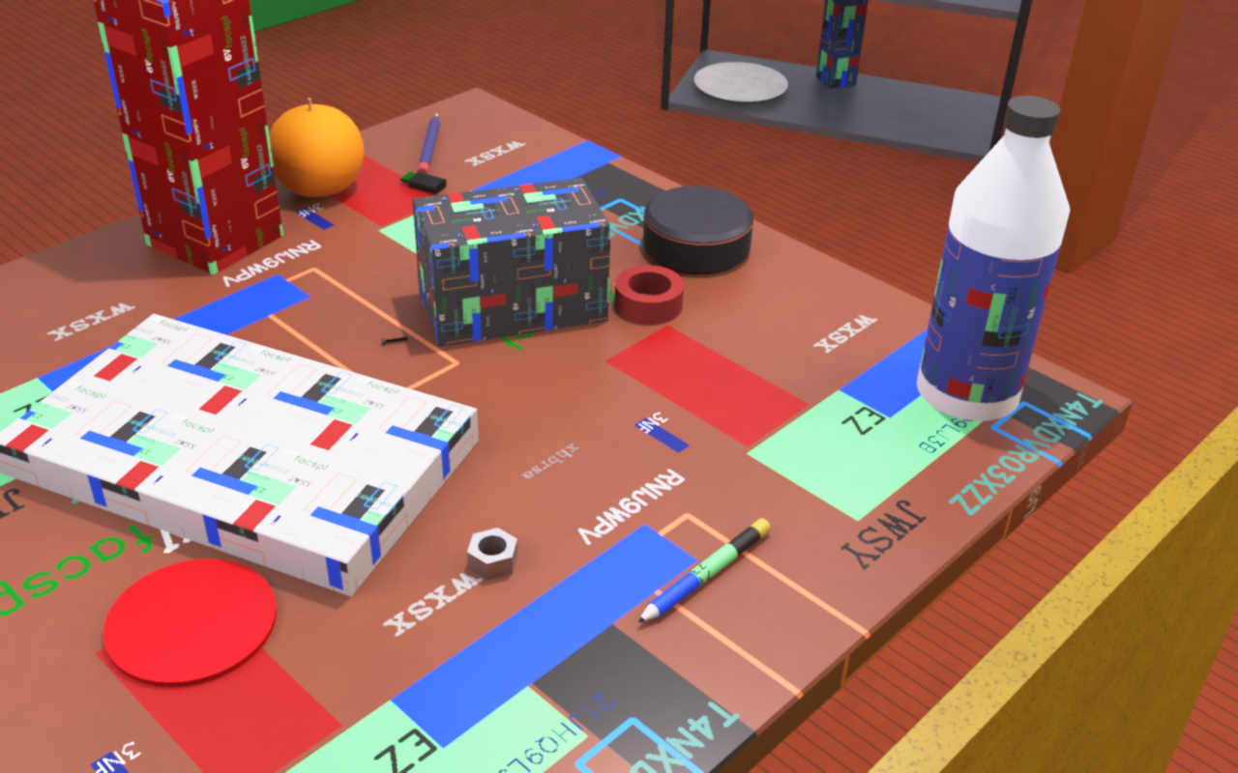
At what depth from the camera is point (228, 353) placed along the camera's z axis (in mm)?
874

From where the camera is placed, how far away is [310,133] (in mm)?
1049

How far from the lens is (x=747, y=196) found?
2.575 meters

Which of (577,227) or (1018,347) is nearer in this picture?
(1018,347)

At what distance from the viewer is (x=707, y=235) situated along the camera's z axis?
0.997 metres

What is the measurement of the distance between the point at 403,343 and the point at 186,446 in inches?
7.39

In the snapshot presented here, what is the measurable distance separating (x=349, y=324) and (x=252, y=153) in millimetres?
155

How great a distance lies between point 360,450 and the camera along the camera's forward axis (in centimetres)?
79.8

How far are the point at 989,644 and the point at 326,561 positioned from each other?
1.151 m

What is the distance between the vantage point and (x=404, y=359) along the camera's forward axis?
91.9 centimetres

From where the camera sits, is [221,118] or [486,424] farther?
[221,118]

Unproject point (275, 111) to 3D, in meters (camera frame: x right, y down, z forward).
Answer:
(-0.729, -0.584, 2.815)

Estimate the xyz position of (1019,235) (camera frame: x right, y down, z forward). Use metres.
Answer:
(0.240, -0.091, 0.796)

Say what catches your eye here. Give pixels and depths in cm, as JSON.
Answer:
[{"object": "pen", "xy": [705, 570], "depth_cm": 75.1}, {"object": "nut", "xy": [492, 545], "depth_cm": 76.7}]

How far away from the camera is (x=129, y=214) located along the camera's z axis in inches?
96.78

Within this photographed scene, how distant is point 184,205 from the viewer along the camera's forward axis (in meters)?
0.973

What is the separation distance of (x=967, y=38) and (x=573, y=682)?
2.872m

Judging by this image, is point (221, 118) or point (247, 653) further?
point (221, 118)
